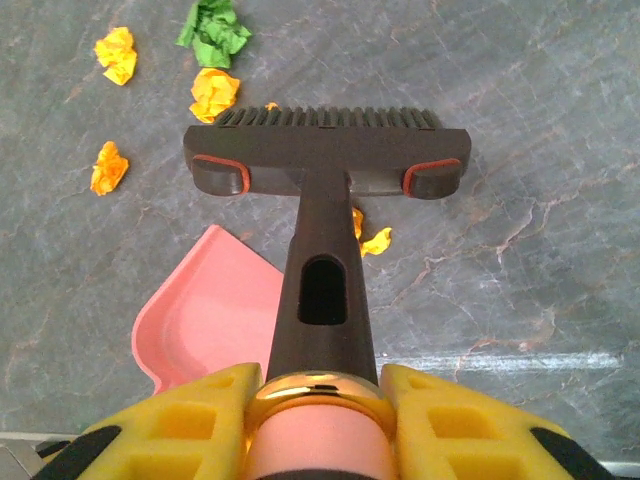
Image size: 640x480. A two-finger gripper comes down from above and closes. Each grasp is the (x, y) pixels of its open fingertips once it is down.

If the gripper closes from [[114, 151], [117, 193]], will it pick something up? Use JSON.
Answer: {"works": false, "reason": "finger_hits_object"}

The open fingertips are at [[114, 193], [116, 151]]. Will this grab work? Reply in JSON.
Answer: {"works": false, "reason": "finger_hits_object"}

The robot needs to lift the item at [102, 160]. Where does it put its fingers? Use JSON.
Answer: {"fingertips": [[102, 141], [140, 177]]}

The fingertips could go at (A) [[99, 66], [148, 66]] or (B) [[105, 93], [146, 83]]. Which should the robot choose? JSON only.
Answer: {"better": "A", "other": "slips"}

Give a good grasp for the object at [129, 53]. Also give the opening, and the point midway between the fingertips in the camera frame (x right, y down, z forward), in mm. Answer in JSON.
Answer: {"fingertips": [[119, 96], [124, 16]], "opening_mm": 75, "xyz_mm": [-200, -177, 383]}

